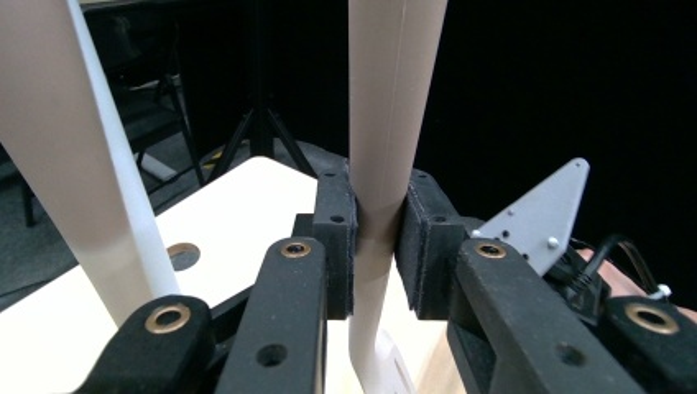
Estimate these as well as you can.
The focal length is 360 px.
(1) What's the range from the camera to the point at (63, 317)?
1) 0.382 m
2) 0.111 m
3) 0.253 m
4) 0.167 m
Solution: 1
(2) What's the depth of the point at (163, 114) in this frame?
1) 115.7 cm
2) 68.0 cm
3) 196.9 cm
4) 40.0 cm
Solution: 1
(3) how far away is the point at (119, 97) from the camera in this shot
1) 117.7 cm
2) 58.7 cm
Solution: 1
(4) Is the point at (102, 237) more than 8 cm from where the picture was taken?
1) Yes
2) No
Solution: 1
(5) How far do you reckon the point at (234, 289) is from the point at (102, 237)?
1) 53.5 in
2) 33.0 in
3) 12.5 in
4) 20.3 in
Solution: 3
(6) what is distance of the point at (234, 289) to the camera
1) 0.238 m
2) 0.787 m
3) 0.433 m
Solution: 3
